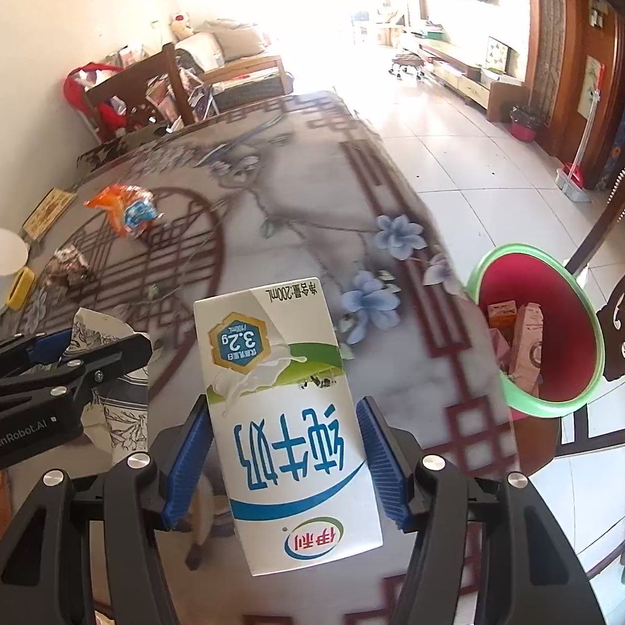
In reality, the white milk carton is 4.9 cm wide.
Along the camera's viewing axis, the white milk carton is 10.1 cm out.
